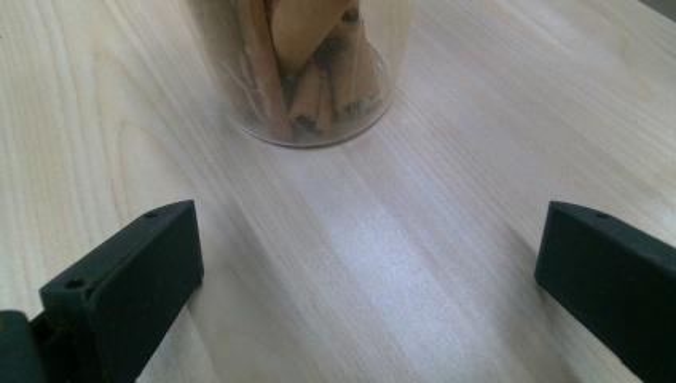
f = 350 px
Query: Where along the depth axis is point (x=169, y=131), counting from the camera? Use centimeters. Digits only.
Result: 11.9
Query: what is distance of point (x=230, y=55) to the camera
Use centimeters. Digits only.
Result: 9.3
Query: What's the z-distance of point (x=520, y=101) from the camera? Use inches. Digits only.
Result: 4.9
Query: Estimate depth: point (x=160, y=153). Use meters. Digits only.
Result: 0.115
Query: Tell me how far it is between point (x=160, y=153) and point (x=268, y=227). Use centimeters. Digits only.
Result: 4.7
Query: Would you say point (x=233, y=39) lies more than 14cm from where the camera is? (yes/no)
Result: No
